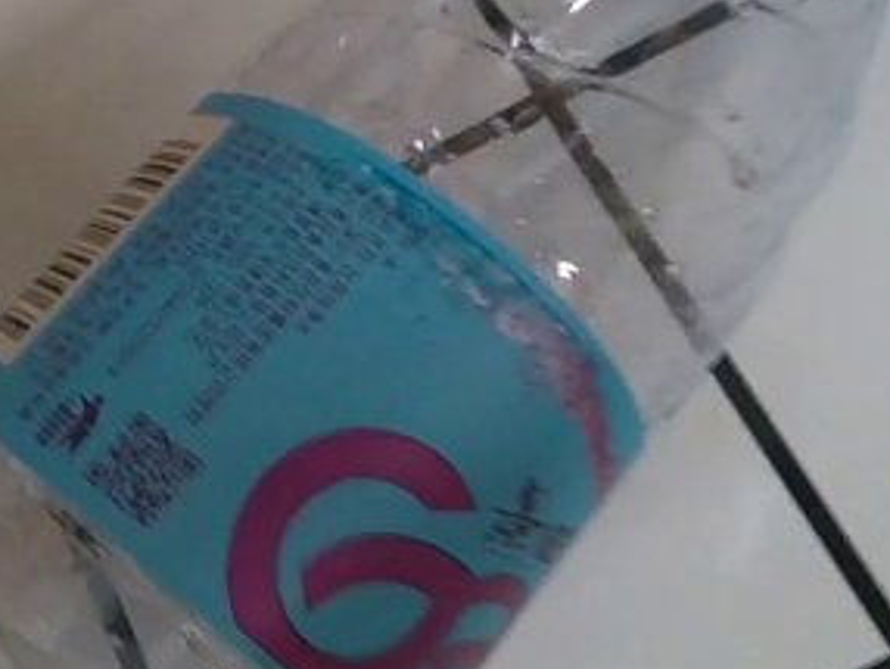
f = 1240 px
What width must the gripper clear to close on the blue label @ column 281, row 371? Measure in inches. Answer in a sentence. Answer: From the image, the width of the blue label @ column 281, row 371 is estimated at 2.4 in.
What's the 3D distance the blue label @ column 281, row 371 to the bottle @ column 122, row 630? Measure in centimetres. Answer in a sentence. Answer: The 3D distance between the blue label @ column 281, row 371 and the bottle @ column 122, row 630 comes to 2.8 cm.
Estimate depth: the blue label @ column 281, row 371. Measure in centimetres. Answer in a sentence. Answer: The blue label @ column 281, row 371 is at a depth of 12.0 cm.
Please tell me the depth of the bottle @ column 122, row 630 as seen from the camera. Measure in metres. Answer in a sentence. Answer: The distance between the lens and the bottle @ column 122, row 630 is 0.115 m.
